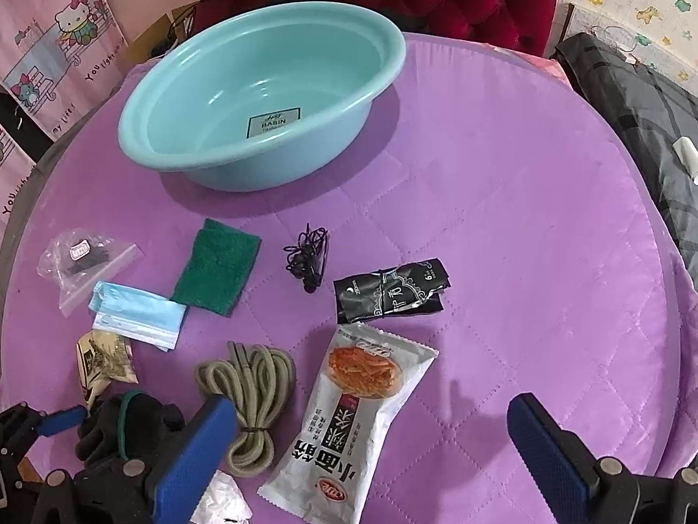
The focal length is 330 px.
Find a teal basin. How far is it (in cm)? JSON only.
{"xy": [269, 91], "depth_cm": 32.0}
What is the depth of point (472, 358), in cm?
22.3
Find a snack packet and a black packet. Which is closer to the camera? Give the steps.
Snack packet: at (354, 428), depth ≈ 19.3 cm
Black packet: at (392, 289), depth ≈ 22.1 cm
Depths: 19.3 < 22.1
Answer: snack packet
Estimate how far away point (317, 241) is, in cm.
25.2
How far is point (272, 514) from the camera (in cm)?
19.6
